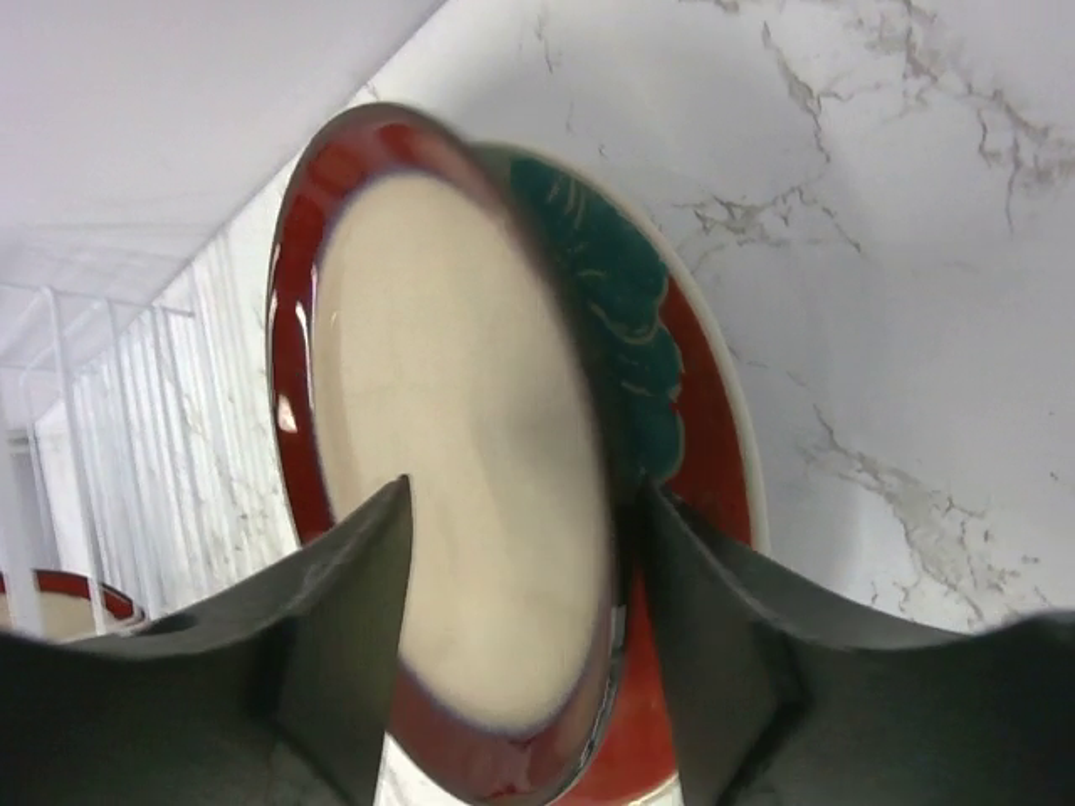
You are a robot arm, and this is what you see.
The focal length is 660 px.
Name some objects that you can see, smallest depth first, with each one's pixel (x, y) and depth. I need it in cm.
brown bowl: [363, 145]; 19.1 cm
brown bowl: [64, 601]; 40.8 cm
white wire dish rack: [141, 460]; 52.6 cm

